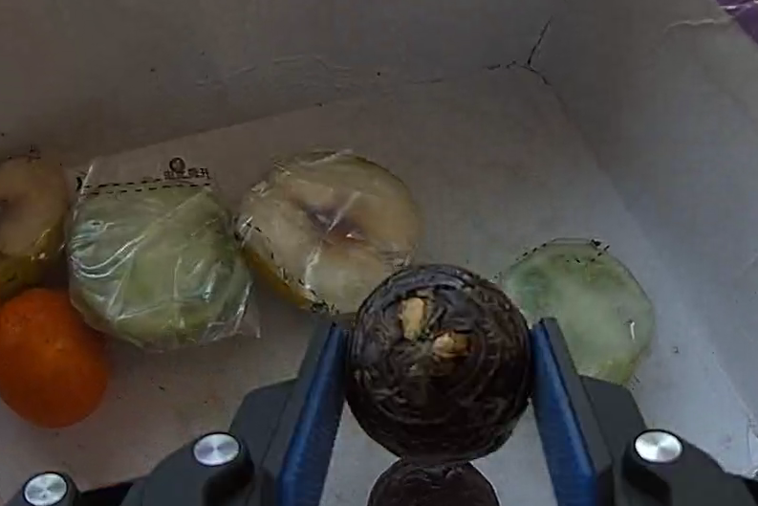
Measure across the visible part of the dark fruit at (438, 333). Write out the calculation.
Real size ≈ 3.9 cm
Opposite edges: (438, 265), (438, 460)
Size in the image = 460 - 265 = 195 px
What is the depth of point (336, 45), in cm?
24.0
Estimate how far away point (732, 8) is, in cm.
19.8
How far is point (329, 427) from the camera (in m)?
0.097
